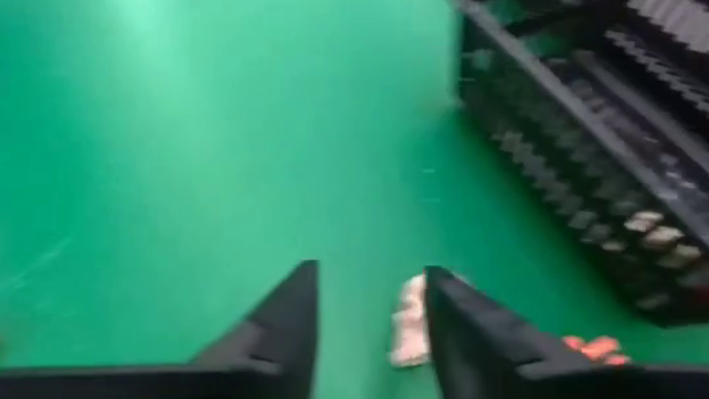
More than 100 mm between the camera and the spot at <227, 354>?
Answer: No.
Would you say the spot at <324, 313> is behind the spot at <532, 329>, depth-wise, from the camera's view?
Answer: Yes.
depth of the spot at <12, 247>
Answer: 158 mm from the camera.
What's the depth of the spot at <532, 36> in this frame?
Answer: The depth is 214 mm.
